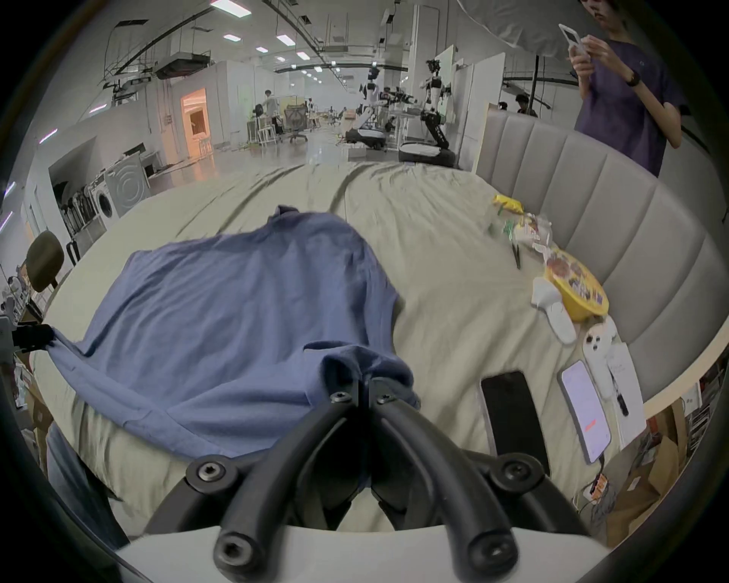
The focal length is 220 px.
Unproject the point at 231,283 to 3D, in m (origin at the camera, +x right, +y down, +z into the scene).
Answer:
(-0.224, -0.013, 0.317)

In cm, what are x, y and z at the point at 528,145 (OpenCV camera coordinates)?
(56.3, -50.4, 48.4)

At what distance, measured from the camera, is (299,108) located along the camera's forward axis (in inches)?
133.65

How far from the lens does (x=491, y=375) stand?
23.1 centimetres

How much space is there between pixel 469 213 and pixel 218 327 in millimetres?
625

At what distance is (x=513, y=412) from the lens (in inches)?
7.51

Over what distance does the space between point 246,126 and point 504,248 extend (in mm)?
7342

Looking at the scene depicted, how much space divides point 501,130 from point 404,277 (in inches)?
33.17

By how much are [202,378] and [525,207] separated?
941mm

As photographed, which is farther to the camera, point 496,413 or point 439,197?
point 439,197

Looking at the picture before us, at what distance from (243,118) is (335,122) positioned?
288.1cm

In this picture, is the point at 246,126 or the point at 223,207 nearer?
the point at 223,207

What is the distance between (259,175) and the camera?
2.409 feet

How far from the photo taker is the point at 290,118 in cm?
355.3

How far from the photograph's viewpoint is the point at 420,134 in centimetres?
381.0

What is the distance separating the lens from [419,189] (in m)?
0.628

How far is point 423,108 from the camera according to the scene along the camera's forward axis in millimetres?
1825

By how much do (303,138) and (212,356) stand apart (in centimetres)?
563.2

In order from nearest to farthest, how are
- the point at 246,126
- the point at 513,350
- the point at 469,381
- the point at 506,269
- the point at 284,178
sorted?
1. the point at 469,381
2. the point at 513,350
3. the point at 506,269
4. the point at 284,178
5. the point at 246,126

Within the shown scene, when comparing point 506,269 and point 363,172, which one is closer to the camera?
point 506,269

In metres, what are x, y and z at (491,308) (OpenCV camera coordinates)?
(0.203, 0.026, 0.309)

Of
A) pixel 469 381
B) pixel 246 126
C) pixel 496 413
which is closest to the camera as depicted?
pixel 496 413

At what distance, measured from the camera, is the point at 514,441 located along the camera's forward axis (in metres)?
0.166
